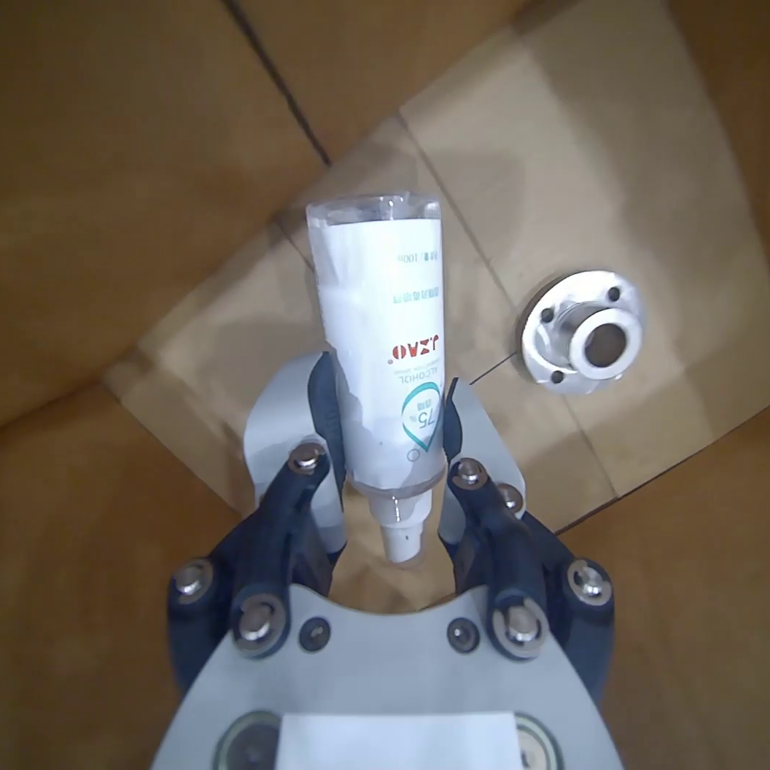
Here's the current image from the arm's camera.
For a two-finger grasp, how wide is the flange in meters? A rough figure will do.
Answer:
0.05 meters
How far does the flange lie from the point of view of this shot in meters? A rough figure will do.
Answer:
0.14 meters
